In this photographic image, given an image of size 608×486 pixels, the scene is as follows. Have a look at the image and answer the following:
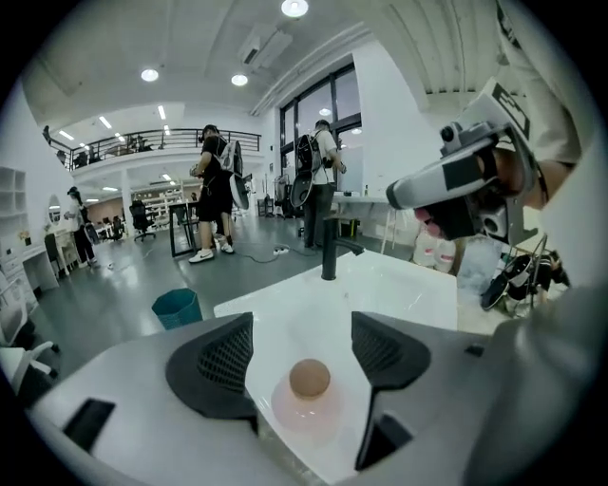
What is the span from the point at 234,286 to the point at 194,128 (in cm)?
648.8

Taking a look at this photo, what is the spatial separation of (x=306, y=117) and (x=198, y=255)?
5.143m

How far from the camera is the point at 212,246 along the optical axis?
209.5 centimetres

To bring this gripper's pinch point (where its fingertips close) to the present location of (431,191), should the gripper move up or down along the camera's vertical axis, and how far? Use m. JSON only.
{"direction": "up", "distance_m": 0.093}

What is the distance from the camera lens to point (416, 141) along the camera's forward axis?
1813mm

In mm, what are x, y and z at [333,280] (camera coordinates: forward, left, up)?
(418, -92, -114)

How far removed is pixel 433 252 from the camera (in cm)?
157.9

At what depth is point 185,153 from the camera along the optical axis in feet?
12.305

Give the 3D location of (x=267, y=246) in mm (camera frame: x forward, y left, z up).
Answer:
(2239, 571, -59)

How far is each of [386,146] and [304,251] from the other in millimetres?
2535

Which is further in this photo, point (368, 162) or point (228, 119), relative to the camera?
point (228, 119)

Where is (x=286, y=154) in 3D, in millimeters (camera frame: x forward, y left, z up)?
(4977, 649, 3398)

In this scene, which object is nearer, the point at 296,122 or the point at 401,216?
the point at 401,216

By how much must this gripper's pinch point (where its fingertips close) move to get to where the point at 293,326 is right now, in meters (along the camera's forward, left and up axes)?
(0.153, 0.029, -0.114)

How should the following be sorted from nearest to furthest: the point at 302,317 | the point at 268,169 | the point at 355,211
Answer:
the point at 302,317 → the point at 355,211 → the point at 268,169

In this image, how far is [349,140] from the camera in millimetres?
3165

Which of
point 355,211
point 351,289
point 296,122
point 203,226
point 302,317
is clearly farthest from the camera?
point 296,122

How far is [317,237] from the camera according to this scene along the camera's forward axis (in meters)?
2.189

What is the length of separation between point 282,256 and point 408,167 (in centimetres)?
265.3

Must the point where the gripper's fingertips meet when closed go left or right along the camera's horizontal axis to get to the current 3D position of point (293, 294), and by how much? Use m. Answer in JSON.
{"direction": "left", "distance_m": 0.034}

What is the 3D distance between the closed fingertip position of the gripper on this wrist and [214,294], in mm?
1250

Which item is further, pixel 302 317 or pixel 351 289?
pixel 351 289

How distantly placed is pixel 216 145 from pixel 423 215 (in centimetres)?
195.7

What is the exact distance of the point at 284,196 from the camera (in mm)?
4853

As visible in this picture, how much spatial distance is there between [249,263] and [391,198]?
171.2 centimetres

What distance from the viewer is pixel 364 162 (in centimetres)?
265.3

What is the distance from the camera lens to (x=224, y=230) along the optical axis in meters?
1.816
